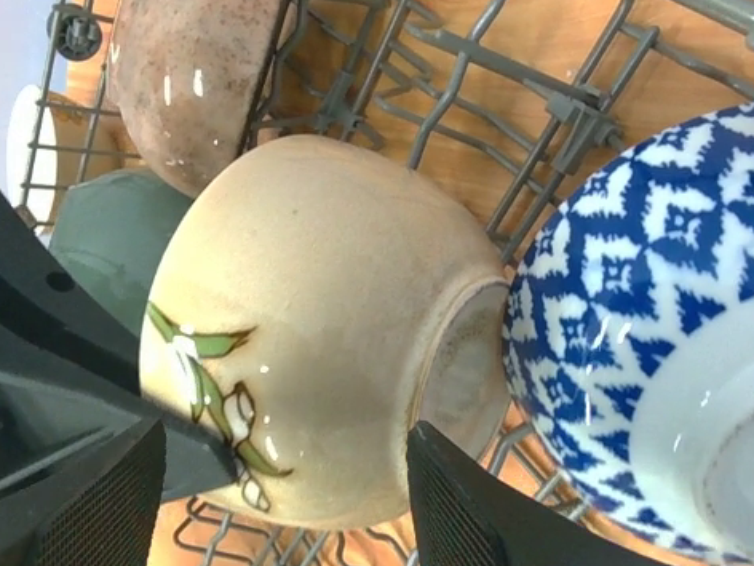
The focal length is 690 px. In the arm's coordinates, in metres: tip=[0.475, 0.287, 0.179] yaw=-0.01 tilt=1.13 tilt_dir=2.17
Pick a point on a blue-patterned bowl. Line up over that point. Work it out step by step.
Blue-patterned bowl: pixel (753, 315)
Going straight down, the gripper lands at: (350, 425)
Offset right in the image ≈ 0.071 m
Offset up in the image ≈ 0.025 m
Image right, in the arm's axes = (cos(yaw), sin(yaw)) = (cos(-0.01), sin(-0.01)) = (1.000, -0.010)
Image up, in the arm's axes = (-sin(yaw), cos(yaw)) = (0.010, 1.000)
Move = offset right × image right + offset up × image up = 0.071 × (1.000, -0.010) + 0.025 × (0.010, 1.000) = (0.071, 0.024) m
Target = tip + move = (0.475, 0.287) + (0.071, 0.024) = (0.546, 0.311) m
Distance to move = √(0.071² + 0.024²) = 0.075 m
Lined up to begin with (within 0.02 m)? 0.075 ≥ 0.02, so no
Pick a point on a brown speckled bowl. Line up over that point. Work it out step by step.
Brown speckled bowl: pixel (197, 19)
Going straight down, the gripper lands at: (350, 425)
Offset right in the image ≈ -0.124 m
Offset up in the image ≈ 0.145 m
Image right, in the arm's axes = (cos(yaw), sin(yaw)) = (cos(-0.01), sin(-0.01)) = (1.000, -0.010)
Image up, in the arm's axes = (-sin(yaw), cos(yaw)) = (0.010, 1.000)
Move = offset right × image right + offset up × image up = -0.124 × (1.000, -0.010) + 0.145 × (0.010, 1.000) = (-0.123, 0.146) m
Target = tip + move = (0.475, 0.287) + (-0.123, 0.146) = (0.352, 0.433) m
Distance to move = √((-0.123)² + 0.146²) = 0.191 m
Lined up to begin with (within 0.02 m)? 0.191 ≥ 0.02, so no
